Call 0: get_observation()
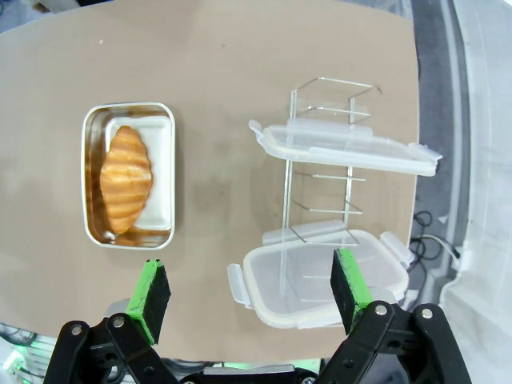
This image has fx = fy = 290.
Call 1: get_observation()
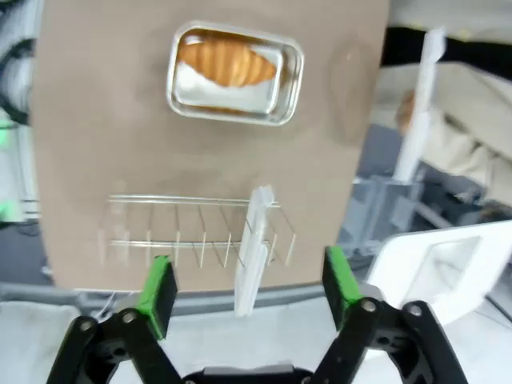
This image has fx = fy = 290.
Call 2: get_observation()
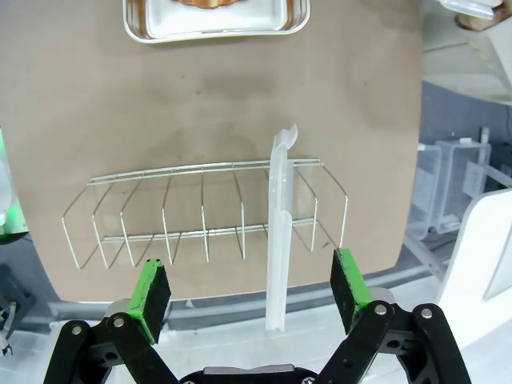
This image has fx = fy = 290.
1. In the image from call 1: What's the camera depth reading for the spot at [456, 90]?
38.8 centimeters.
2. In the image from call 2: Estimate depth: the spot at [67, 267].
38.4 centimeters.
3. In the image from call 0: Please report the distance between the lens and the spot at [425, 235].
139.4 centimeters.
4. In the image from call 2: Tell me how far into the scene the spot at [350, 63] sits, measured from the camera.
32.6 centimeters.
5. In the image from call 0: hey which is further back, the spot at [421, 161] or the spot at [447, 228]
The spot at [447, 228].
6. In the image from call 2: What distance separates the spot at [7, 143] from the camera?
29.5 centimeters.
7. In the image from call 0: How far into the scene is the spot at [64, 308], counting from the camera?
41.9 centimeters.
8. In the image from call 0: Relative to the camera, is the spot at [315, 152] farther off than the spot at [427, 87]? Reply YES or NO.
NO.
